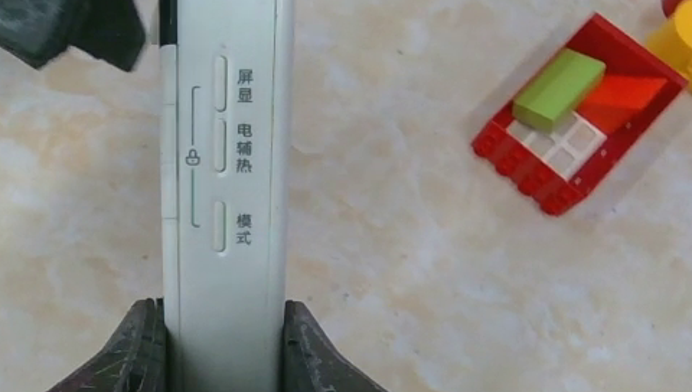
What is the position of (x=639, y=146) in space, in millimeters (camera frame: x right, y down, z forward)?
(168, -28, 396)

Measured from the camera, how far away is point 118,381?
3.46 inches

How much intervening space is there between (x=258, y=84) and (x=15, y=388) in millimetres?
268

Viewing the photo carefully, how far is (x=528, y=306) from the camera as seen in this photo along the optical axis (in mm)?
353

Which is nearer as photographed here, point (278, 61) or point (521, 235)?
point (278, 61)

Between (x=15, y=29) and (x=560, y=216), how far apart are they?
0.330 meters

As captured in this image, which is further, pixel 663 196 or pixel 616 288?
pixel 663 196

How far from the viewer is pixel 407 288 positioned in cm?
34.6

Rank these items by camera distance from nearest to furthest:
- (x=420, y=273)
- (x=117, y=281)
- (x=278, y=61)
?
(x=278, y=61) < (x=117, y=281) < (x=420, y=273)

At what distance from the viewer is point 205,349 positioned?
120 millimetres

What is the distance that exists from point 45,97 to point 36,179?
0.173 ft

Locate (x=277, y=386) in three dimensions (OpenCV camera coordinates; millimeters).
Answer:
(-14, 39, 125)

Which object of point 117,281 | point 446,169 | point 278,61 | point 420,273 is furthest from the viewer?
point 446,169

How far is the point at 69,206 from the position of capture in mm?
333

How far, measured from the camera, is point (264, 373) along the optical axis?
12.3 cm

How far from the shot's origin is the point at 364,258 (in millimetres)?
348

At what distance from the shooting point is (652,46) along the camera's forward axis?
41.3cm

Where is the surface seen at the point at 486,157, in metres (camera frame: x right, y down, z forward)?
(0.077, -0.021, 0.371)

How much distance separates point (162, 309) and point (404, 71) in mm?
295

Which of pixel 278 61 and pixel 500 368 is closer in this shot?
pixel 278 61

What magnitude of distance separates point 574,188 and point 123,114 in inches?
9.91

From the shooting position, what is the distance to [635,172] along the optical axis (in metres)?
0.390

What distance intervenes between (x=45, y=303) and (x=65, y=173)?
7.6 centimetres
